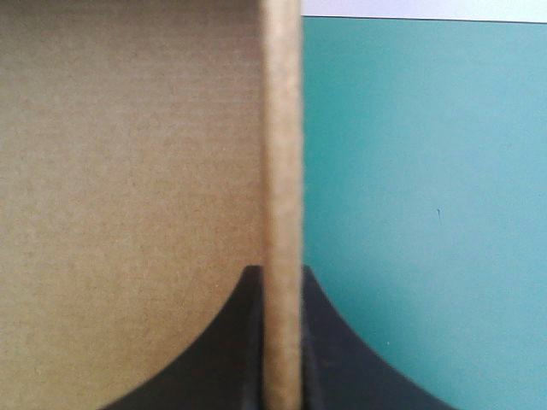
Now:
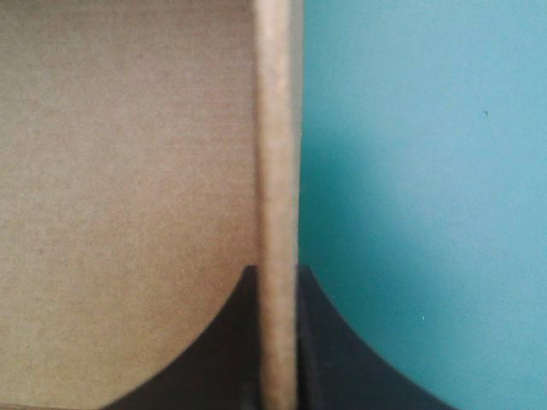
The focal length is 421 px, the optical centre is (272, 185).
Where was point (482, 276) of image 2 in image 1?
[428, 313]
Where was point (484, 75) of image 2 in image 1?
[437, 186]
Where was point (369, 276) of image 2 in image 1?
[354, 307]
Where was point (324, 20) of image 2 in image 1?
[341, 142]
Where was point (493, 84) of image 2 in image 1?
[443, 191]
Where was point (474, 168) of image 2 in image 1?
[427, 243]
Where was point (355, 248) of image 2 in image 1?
[346, 288]
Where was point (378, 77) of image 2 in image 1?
[371, 180]
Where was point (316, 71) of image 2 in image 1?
[332, 172]
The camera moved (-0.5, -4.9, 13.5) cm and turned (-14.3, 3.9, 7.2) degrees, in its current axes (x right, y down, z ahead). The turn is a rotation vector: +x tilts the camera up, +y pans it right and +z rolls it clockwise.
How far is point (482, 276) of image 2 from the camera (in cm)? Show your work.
Match in image 1: (428, 313)
Lens distortion: small
Corrected for the turn = (428, 313) rotated by (14.3, -3.9, -7.2) degrees = (399, 186)
Shift in y = 186 - 276 = -90 px
Pixels from centre = 186 - 185 = 1 px
Depth = (focal length × move down - pixels from centre × move ahead) / shift = (421 × (-4.9) - 1 × 13.5) / (-90) = (-2062.9 - 13.5) / (-90) = -2076.4 / (-90) = 23.1 cm
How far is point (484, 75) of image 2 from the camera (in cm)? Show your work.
Match in image 1: (437, 186)
Lens distortion: small
Corrected for the turn = (437, 186) rotated by (14.3, -3.9, -7.2) degrees = (402, 61)
Shift in x = 402 - 484 = -82 px
Pixels from centre = 402 - 272 = 130 px
Depth = (focal length × move right - pixels from centre × move ahead) / shift = (421 × (-0.5) - 130 × 13.5) / (-82) = (-210.5 - 1755) / (-82) = -1965.5 / (-82) = 24.0 cm
